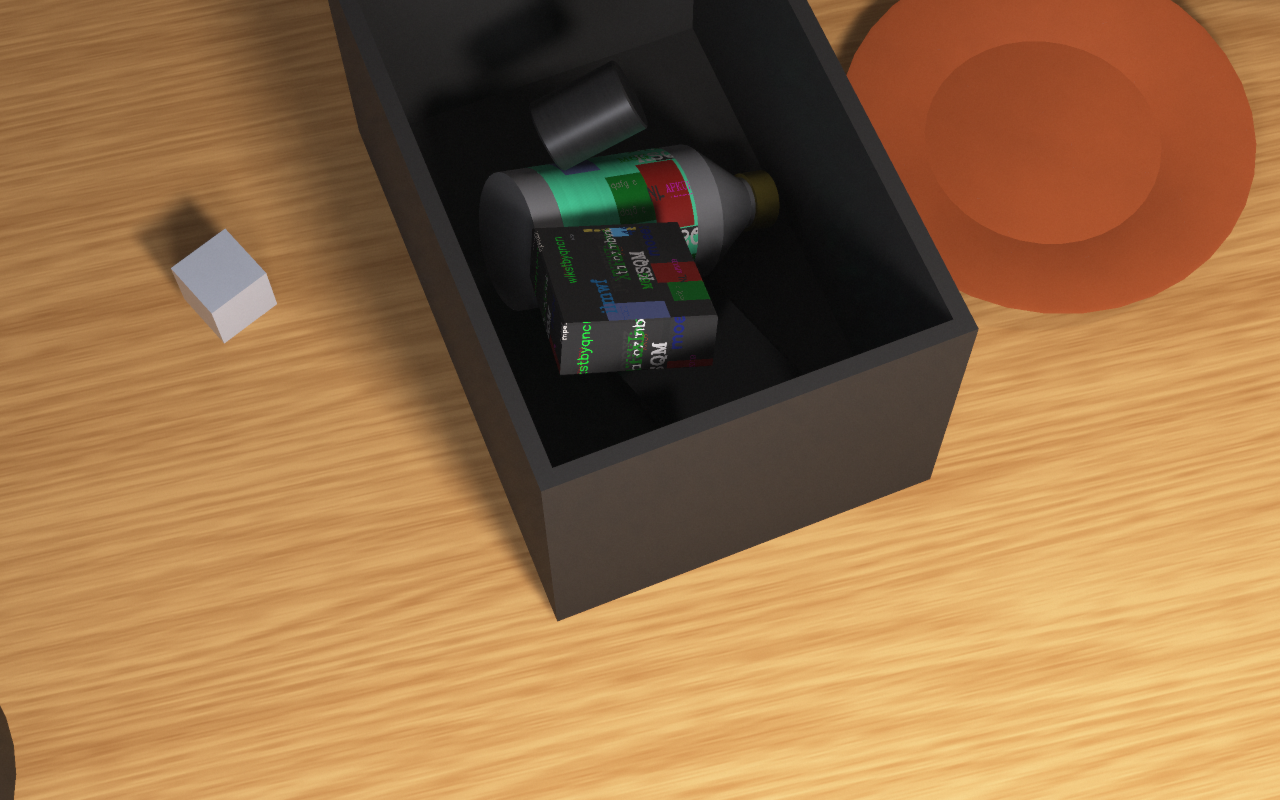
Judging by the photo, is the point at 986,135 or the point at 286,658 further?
the point at 986,135

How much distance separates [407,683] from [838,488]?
0.23 meters

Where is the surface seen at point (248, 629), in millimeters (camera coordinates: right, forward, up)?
(-190, 1020, -112)

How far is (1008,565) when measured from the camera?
1033mm

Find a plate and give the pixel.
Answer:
[1060,143]

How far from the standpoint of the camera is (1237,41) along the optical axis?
3.800 ft

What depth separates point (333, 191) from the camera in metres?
1.12

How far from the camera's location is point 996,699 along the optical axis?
100.5cm

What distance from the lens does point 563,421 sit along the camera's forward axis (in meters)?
1.06

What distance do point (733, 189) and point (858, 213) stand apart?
0.09 meters

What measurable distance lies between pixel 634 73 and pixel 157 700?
0.42m

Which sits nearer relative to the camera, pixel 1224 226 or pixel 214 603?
pixel 214 603

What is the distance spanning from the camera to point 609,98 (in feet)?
3.24

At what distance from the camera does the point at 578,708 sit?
3.292 feet

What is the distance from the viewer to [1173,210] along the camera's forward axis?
110.3 centimetres

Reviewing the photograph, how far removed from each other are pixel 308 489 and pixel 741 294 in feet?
0.80

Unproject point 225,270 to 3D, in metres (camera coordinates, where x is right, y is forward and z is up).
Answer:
(-0.210, 1.063, 0.066)

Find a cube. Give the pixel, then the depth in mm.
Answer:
(224, 285), 1059 mm

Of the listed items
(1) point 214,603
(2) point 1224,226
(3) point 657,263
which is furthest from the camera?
(2) point 1224,226
